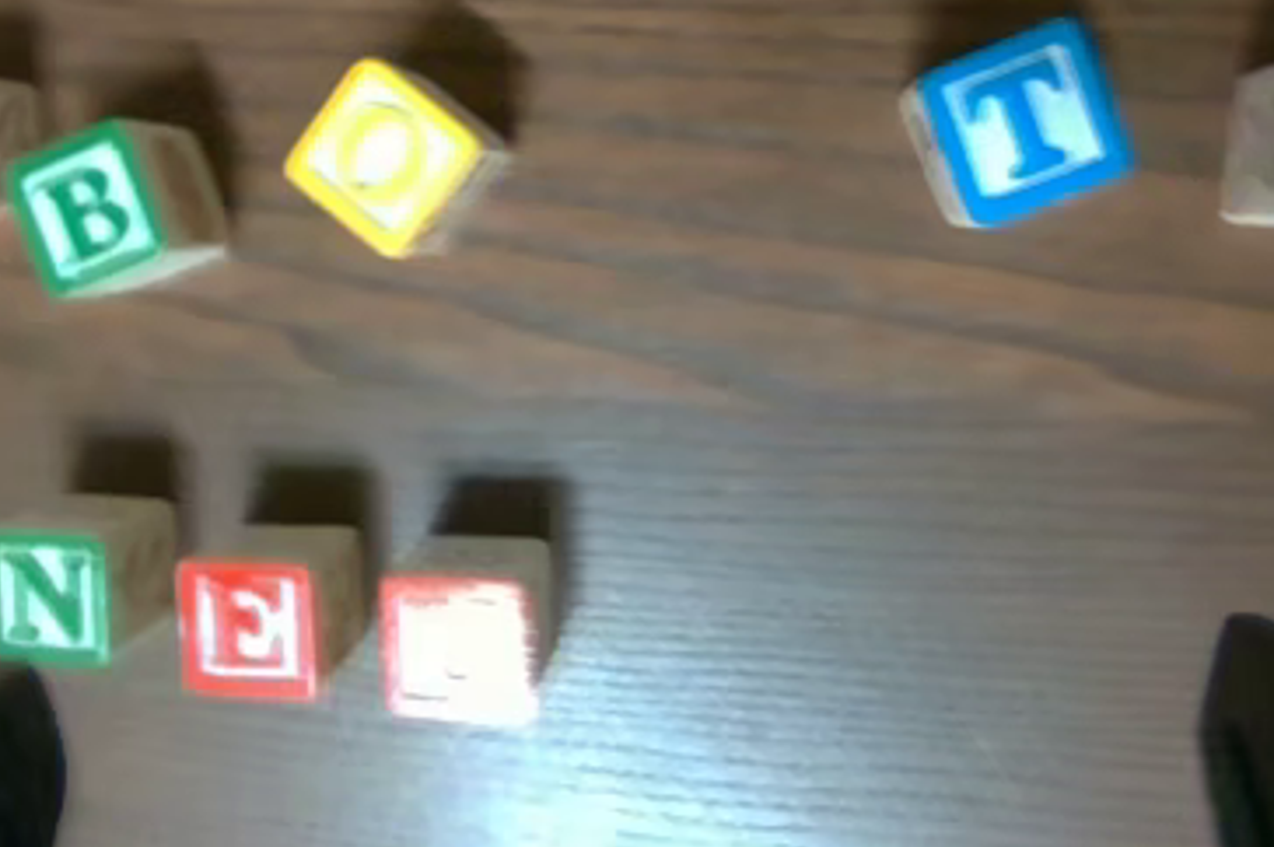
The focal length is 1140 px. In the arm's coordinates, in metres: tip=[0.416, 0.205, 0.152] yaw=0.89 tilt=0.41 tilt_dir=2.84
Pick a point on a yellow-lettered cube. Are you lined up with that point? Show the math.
Yellow-lettered cube: at (393, 159)
Spot straight below the gripper: (721, 453)
Error right in the image ≈ -0.063 m
Error up in the image ≈ 0.062 m
Image right, in the arm's axes = (cos(yaw), sin(yaw)) = (cos(0.89), sin(0.89)) = (0.629, 0.777)
Image up, in the arm's axes = (-sin(yaw), cos(yaw)) = (-0.777, 0.629)
Move = error right · image right + error up · image up = -0.063 · (0.629, 0.777) + 0.062 · (-0.777, 0.629) = (-0.088, -0.010) m
New position = tip + move = (0.416, 0.205) + (-0.088, -0.010) = (0.328, 0.195) m
Distance to move = √((-0.088)² + (-0.010)²) = 0.089 m
Lined up (within 0.02 m)? 0.089 ≥ 0.02, so no
